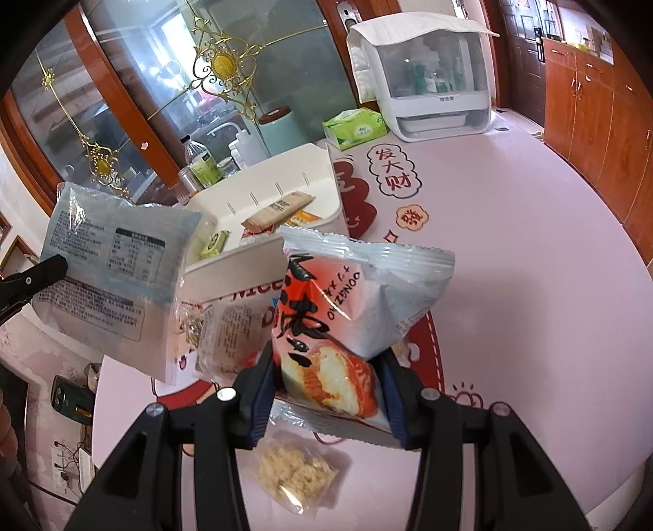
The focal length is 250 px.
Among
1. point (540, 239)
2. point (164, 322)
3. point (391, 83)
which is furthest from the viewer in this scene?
point (391, 83)

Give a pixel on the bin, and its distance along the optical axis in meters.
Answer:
(229, 278), 0.338 meters

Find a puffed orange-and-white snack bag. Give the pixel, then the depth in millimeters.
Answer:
(359, 311), 91 millimeters

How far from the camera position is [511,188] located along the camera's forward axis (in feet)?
1.030

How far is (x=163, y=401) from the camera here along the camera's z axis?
29.9cm

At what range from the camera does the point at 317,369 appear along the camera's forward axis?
0.089 m

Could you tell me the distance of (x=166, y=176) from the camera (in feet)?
2.184

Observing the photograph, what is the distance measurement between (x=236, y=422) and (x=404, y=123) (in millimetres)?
560

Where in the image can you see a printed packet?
(233, 327)

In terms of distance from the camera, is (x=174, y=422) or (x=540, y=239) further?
(x=540, y=239)

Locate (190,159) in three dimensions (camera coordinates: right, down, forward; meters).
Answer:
(-0.395, -0.352, 0.579)

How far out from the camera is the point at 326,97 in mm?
557

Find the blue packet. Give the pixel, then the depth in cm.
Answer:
[114,278], 12.1 cm

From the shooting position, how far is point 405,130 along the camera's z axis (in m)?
0.449

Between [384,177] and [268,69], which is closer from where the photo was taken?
[384,177]

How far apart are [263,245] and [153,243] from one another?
159mm

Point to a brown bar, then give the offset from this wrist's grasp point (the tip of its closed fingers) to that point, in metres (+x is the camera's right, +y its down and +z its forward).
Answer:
(278, 210), offset (-0.088, -0.160, 0.292)

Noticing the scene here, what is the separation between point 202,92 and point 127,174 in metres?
1.362

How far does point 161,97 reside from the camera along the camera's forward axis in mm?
462

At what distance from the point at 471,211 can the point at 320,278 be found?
324 millimetres

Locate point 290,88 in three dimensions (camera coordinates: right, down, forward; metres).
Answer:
(-0.101, -0.525, 0.526)

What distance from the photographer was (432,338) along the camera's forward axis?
0.793ft
